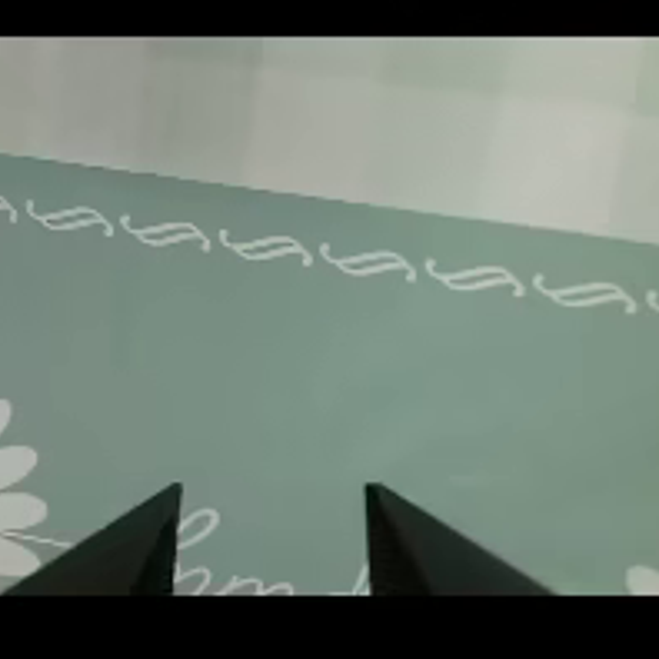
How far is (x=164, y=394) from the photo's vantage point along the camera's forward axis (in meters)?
0.27

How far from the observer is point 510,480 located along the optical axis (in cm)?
26.3

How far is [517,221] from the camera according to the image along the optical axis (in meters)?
0.26

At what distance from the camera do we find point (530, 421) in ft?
0.86

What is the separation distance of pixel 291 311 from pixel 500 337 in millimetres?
71

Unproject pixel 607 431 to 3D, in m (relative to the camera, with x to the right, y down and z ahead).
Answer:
(0.092, 0.034, 0.261)

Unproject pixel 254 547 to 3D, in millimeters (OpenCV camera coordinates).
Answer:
(-27, 78, 269)

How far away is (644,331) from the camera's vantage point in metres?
0.26

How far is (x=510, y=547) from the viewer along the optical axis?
0.868ft

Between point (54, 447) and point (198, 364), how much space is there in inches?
2.46

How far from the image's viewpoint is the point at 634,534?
10.32 inches

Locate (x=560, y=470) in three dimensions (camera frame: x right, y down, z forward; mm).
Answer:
(77, 48, 262)

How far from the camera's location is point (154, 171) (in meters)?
0.27

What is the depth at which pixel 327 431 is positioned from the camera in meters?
0.27

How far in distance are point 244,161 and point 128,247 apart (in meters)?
0.05

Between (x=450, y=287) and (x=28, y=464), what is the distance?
0.17 metres

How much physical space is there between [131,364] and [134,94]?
0.09m
